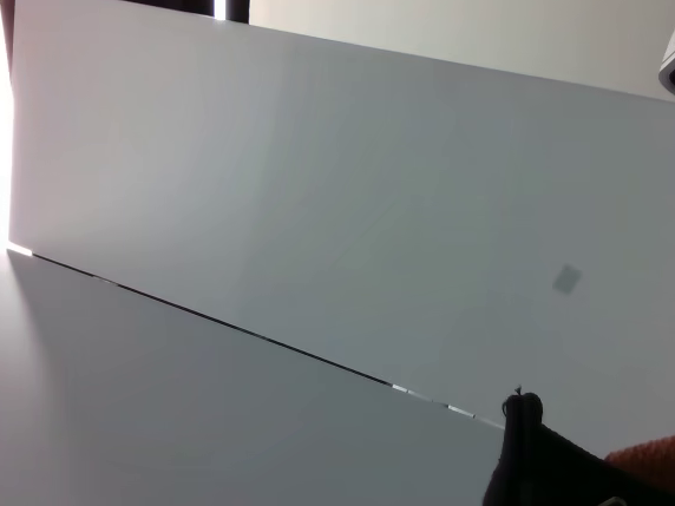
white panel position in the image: (303, 204)
